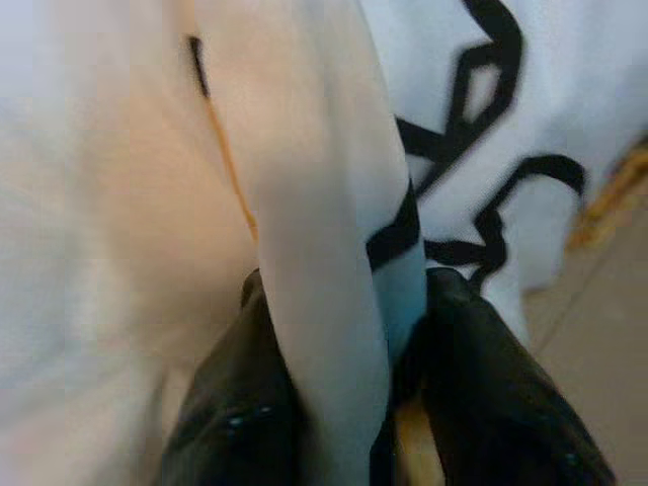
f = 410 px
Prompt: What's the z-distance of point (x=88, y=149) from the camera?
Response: Depth: 0.078 metres.

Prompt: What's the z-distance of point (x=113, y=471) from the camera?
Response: Depth: 0.084 metres.

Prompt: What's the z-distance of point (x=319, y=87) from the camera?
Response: Depth: 0.061 metres.

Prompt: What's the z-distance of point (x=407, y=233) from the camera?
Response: Depth: 0.073 metres.

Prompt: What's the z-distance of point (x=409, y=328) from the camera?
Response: Depth: 0.073 metres.

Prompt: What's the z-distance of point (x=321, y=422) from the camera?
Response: Depth: 0.060 metres.

